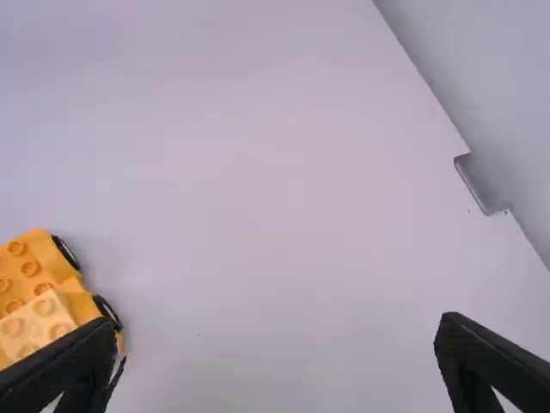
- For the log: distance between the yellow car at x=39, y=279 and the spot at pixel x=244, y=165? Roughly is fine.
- 16 centimeters.
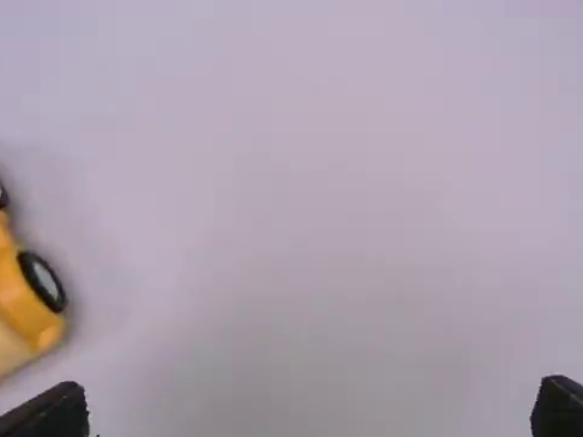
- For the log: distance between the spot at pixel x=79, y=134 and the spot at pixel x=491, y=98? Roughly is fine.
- 21 centimeters.
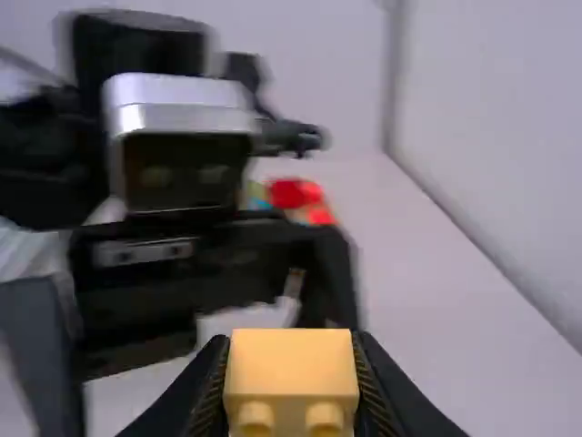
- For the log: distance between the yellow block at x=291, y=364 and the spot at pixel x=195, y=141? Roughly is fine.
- 7 centimeters.
